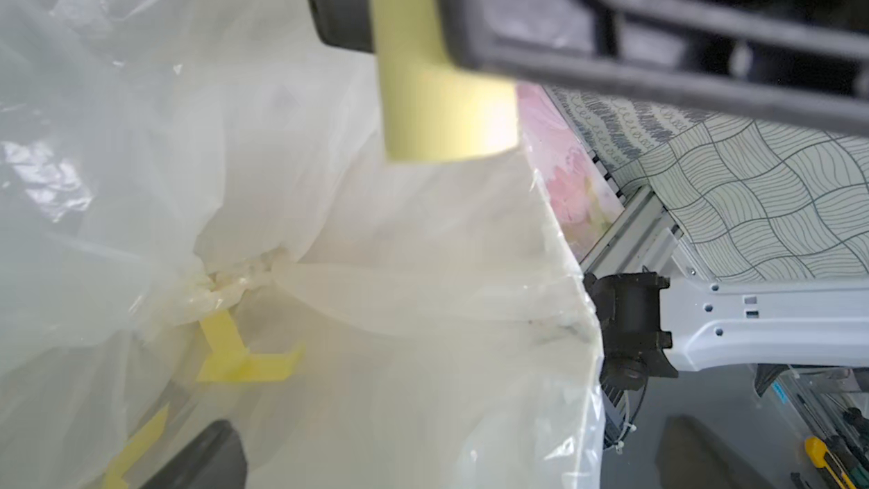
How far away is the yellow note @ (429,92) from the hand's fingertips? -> 0.07 metres
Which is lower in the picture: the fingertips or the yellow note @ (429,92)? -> the fingertips
